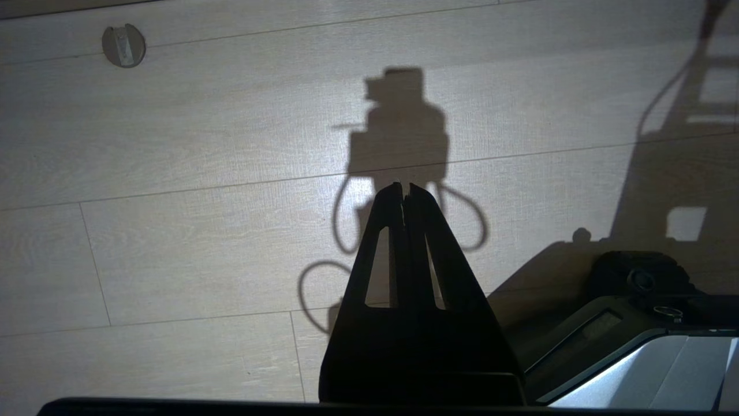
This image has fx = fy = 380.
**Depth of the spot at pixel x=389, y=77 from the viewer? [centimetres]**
50.4 centimetres.

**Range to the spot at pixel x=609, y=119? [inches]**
20.0 inches.

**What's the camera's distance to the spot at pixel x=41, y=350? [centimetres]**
61.4 centimetres.

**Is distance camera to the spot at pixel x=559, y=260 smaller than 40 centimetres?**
No.

